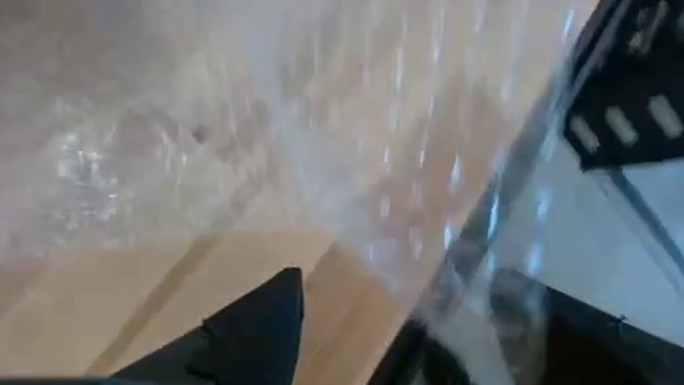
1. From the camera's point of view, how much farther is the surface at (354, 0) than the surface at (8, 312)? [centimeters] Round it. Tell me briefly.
Estimated 6 centimetres.
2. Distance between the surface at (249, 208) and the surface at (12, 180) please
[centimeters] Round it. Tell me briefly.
They're about 7 centimetres apart.
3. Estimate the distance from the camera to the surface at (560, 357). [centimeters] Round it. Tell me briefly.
The camera is 7 centimetres from the surface at (560, 357).
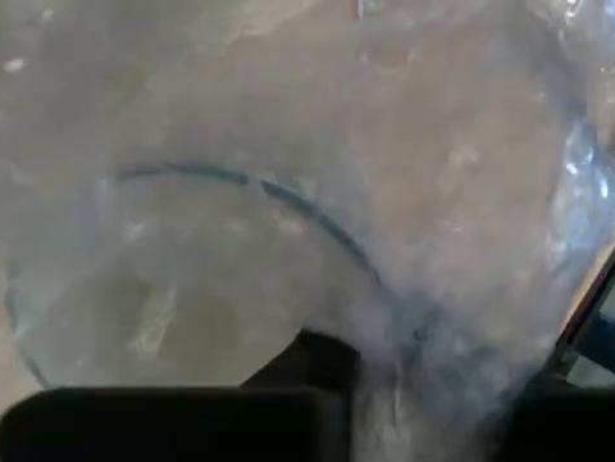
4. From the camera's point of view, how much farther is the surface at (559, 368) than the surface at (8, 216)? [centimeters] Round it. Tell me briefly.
Estimated 10 centimetres.
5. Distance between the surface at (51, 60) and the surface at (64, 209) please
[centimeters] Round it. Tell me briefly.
They're about 6 centimetres apart.
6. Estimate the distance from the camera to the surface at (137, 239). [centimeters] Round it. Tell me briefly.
The camera is 17 centimetres from the surface at (137, 239).
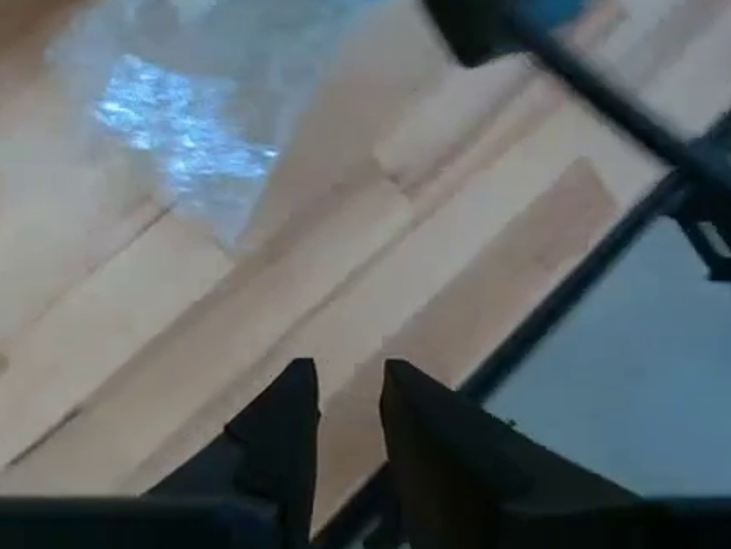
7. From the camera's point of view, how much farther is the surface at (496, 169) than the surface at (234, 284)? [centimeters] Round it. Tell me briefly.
Estimated 6 centimetres.
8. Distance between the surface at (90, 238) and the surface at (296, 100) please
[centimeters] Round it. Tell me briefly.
They're about 13 centimetres apart.
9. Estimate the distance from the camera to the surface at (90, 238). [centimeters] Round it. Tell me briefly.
The camera is 27 centimetres from the surface at (90, 238).
